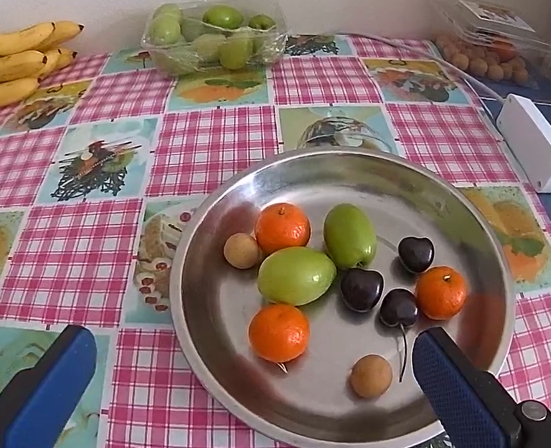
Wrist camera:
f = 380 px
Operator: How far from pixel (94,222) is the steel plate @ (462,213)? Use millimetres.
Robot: approximately 308 mm
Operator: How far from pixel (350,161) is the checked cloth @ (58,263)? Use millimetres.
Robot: approximately 262 mm
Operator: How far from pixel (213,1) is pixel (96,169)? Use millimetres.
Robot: approximately 316 mm
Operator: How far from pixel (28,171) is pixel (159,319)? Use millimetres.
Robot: approximately 251 mm
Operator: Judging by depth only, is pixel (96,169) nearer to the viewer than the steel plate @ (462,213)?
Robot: no
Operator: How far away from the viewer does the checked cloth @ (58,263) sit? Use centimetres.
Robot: approximately 28.5 cm
